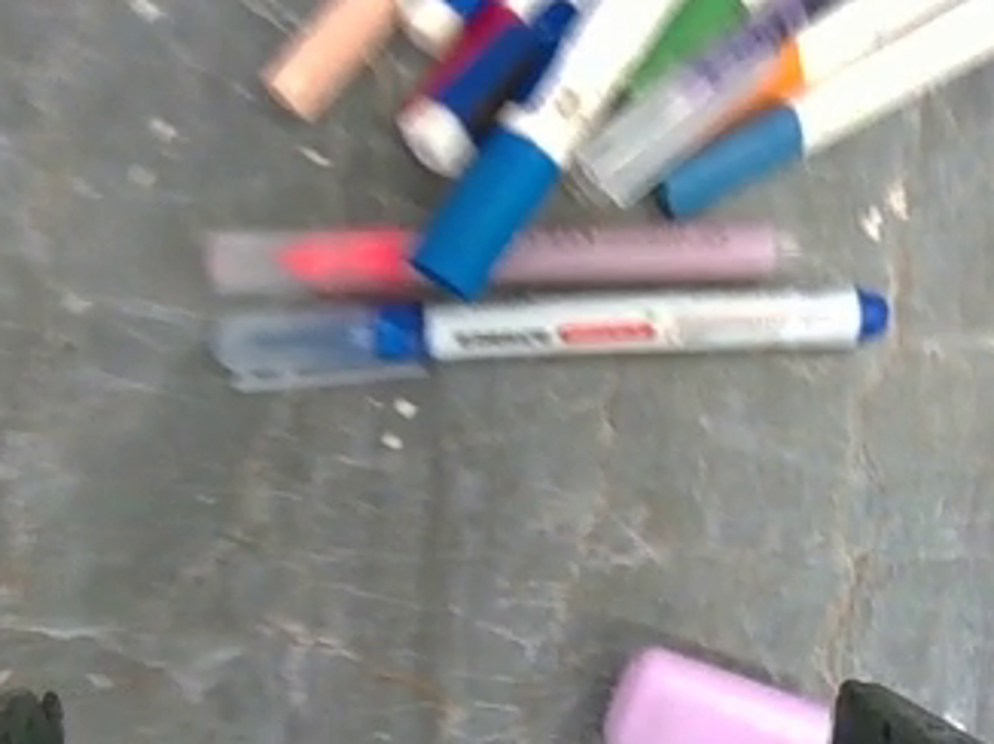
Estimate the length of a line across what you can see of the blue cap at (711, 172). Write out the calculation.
Actual span ≈ 3.2 cm
Opposite edges: (656, 202), (799, 126)
Apparent span = √((799 − 656)² + (202 − 126)²) = 162 px
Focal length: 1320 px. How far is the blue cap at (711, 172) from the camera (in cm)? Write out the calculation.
Distance = focal length × actual span / apparent span = 1320 × 3.2 / 162 = 26.1 cm
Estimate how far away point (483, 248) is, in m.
0.251
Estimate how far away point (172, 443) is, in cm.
27.5
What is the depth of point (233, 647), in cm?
27.4
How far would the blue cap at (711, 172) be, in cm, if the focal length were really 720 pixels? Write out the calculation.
Distance = focal length × actual span / apparent span = 720 × 3.2 / 162 = 14.2 cm
